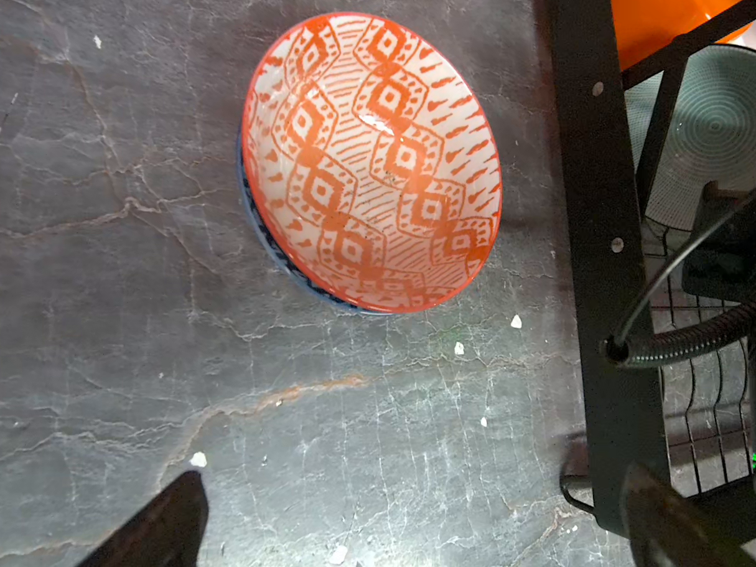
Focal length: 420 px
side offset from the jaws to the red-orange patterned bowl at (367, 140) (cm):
2.2 left
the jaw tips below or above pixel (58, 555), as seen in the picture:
above
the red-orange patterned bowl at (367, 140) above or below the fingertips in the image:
above
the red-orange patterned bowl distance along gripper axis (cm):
15.6
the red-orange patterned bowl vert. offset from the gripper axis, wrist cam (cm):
3.8 up
